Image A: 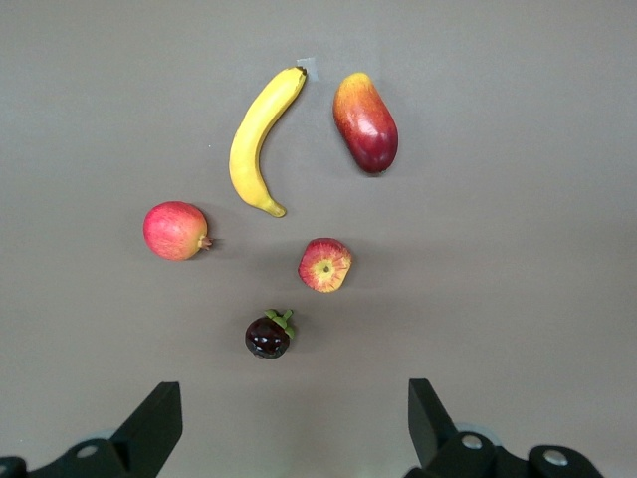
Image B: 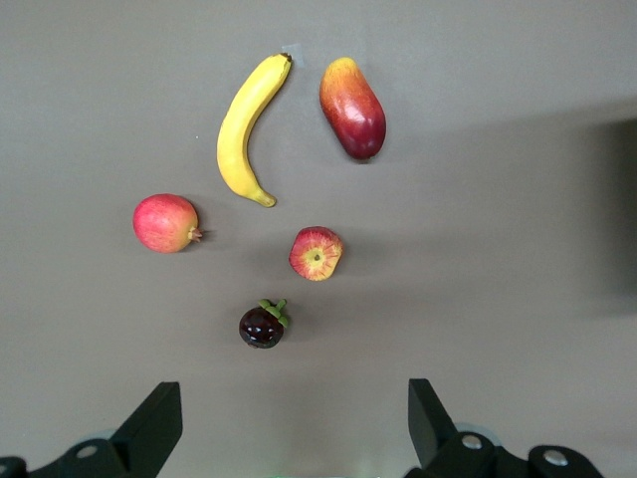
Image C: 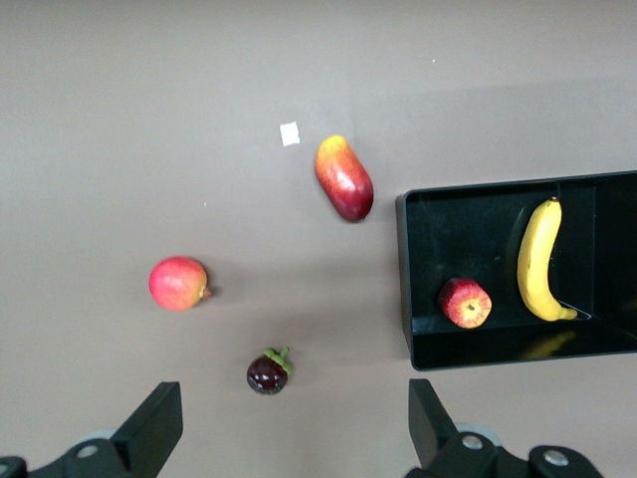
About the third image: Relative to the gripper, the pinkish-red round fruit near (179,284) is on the left.
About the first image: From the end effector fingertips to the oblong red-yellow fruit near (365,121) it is 35.8 centimetres.
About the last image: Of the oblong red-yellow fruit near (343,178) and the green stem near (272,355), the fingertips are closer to the oblong red-yellow fruit.
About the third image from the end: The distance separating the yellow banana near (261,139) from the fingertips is 38.3 centimetres.
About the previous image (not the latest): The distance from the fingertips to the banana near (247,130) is 38.8 centimetres.
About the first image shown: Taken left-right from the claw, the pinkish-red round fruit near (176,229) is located 16.9 centimetres left.
